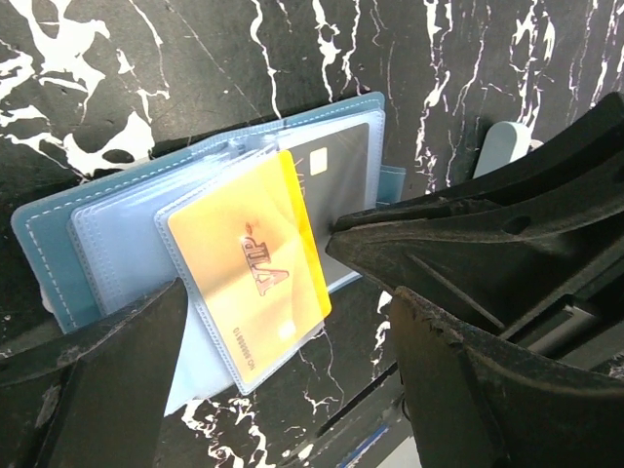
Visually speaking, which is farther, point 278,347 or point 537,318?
point 278,347

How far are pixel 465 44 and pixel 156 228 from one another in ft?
0.627

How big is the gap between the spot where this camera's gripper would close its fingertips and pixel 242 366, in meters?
0.046

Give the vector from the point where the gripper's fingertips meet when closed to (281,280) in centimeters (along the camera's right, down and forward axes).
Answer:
(-0.3, 0.0, 2.3)

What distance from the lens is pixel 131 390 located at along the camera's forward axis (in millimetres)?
96

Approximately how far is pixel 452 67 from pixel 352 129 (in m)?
0.086

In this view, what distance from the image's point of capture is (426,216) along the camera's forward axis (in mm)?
181

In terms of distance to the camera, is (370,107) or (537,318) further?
(370,107)

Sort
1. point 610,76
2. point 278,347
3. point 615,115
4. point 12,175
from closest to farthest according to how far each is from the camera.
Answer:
point 12,175, point 615,115, point 278,347, point 610,76

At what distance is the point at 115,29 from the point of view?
0.121 metres

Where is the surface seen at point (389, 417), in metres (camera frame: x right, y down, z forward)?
(0.069, 0.163, 0.375)

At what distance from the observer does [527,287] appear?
0.157 metres

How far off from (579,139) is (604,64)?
272 millimetres

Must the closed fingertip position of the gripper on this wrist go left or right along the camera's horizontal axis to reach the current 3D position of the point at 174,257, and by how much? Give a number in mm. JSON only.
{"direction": "left", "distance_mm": 36}

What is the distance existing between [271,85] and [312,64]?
0.021 metres

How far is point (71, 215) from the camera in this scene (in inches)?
4.59

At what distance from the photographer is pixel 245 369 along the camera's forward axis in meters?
0.174

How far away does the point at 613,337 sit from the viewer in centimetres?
14.0

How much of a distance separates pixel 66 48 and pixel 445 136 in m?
0.200

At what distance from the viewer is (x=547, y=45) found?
28.4 centimetres

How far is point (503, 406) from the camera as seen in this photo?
2.72 inches

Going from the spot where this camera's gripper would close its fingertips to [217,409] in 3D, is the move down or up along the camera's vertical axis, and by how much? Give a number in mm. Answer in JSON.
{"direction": "down", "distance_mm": 75}

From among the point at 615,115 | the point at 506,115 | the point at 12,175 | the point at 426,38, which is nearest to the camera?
the point at 12,175

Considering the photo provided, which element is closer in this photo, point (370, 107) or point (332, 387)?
point (370, 107)

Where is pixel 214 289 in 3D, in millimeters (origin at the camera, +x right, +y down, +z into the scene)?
(-35, 20, 150)

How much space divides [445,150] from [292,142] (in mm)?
129

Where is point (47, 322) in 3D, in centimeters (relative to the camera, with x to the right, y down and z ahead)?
(-9.3, 3.1, 14.2)
